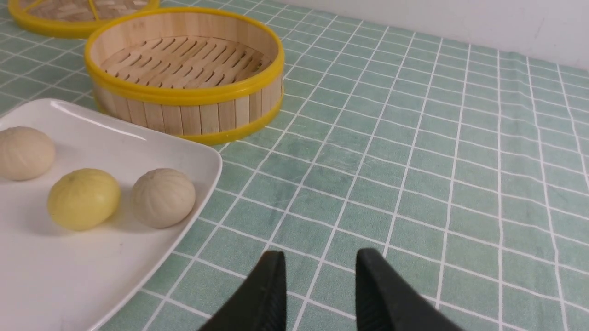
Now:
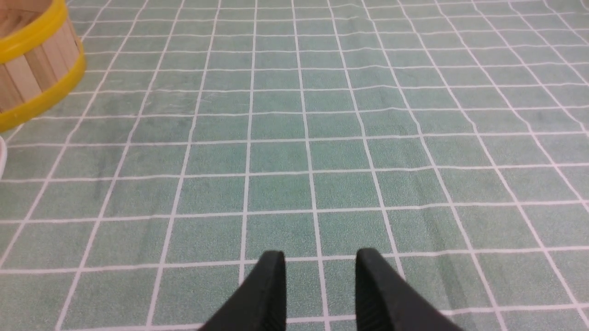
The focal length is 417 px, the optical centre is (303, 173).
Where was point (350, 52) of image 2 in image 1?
[508, 155]
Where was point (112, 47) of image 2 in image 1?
[303, 93]
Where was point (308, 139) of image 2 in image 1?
[447, 231]
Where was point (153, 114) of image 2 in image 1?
[323, 165]
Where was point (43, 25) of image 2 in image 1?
[268, 74]
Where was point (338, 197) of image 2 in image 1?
[462, 296]
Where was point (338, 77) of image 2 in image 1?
[490, 177]
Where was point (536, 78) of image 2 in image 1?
out of view
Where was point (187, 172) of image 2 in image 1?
[339, 225]
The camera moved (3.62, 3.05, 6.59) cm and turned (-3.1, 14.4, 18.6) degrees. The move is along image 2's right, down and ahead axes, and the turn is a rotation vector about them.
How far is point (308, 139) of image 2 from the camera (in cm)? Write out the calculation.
In image 1: (447, 231)
Lens distortion: small
Corrected for the turn = (447, 231) rotated by (3.1, -14.4, -18.6) degrees = (345, 176)
Disparity in x = 345 - 308 = 37 px
Pixels from centre = 345 - 303 = 42 px
Depth = (focal length × move right - pixels from centre × move ahead) / disparity = (417 × 3.62 - 42 × 6.59) / 37 = (1509.54 - 276.78) / 37 = 1232.76 / 37 = 33.3 cm
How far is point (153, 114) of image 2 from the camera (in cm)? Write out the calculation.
In image 1: (323, 165)
Lens distortion: small
Corrected for the turn = (323, 165) rotated by (3.1, -14.4, -18.6) degrees = (211, 153)
Disparity in x = 211 - 153 = 58 px
Pixels from centre = 211 - 303 = -92 px
Depth = (focal length × move right - pixels from centre × move ahead) / disparity = (417 × 3.62 - (-92) × 6.59) / 58 = (1509.54 - (-606.28)) / 58 = 2115.82 / 58 = 36.5 cm
